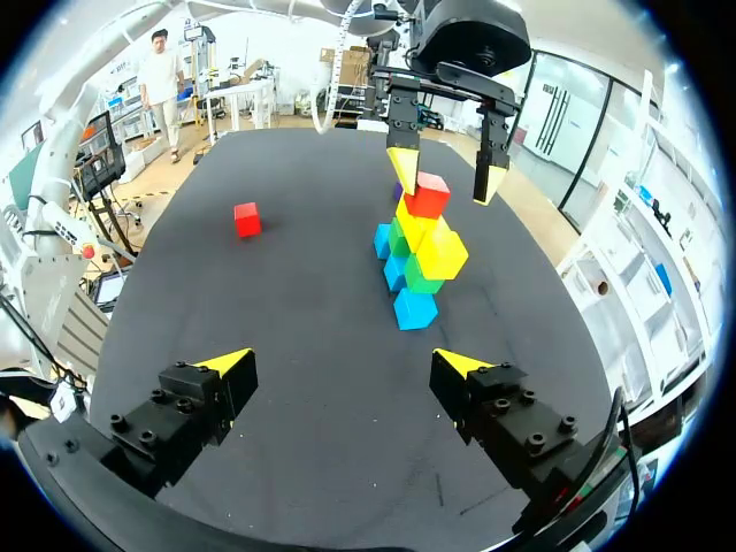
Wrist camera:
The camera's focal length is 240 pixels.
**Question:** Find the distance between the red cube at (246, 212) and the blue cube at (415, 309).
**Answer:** 22.4cm.

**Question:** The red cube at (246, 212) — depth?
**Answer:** 27.4cm.

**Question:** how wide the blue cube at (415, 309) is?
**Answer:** 4.0cm.

